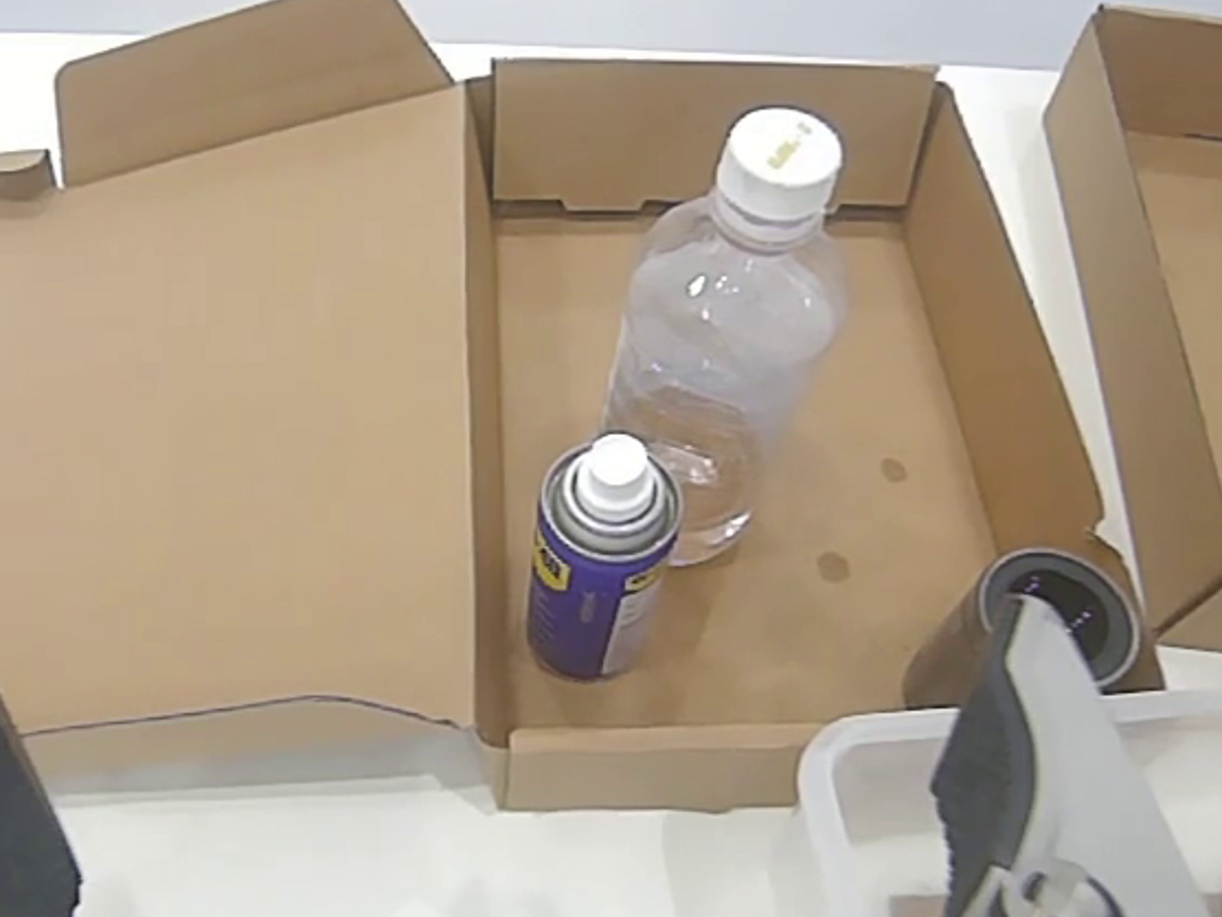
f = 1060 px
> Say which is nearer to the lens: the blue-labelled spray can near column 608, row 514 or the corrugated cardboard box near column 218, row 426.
the blue-labelled spray can
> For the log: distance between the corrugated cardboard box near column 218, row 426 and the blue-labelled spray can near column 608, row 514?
about 0.172 m
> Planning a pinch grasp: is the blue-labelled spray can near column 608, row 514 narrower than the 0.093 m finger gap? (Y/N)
Y
